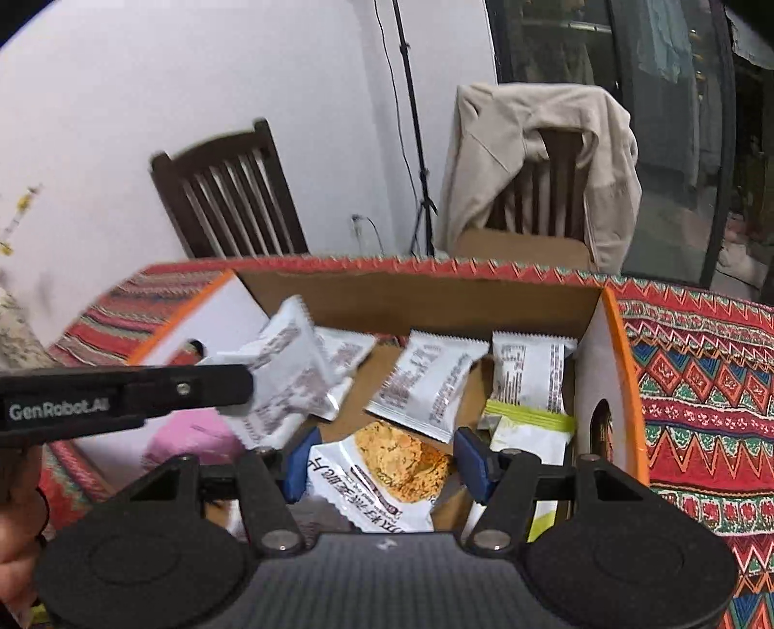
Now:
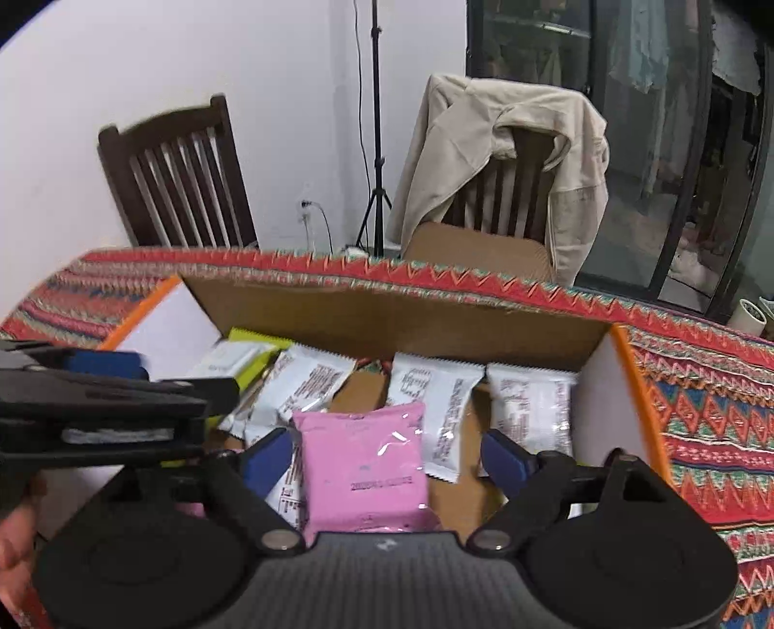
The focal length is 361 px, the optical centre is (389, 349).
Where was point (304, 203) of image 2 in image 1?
[354, 218]
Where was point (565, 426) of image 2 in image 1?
[558, 383]
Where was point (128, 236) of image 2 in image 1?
[186, 252]
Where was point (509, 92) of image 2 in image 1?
[532, 94]
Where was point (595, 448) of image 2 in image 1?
[588, 404]
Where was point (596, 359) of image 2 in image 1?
[593, 324]
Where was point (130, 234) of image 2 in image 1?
[187, 251]
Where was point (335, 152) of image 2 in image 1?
[381, 166]
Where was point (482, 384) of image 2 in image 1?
[487, 355]
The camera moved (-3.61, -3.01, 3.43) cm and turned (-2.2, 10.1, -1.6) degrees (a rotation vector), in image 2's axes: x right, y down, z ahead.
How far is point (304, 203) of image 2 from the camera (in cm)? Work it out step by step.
Same point in image 1: (354, 218)
Lens distortion: too large to triangulate
Depth ≈ 136.4 cm
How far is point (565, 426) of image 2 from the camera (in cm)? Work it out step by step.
Same point in image 1: (558, 383)
Lens distortion: too large to triangulate
Depth ≈ 19.4 cm
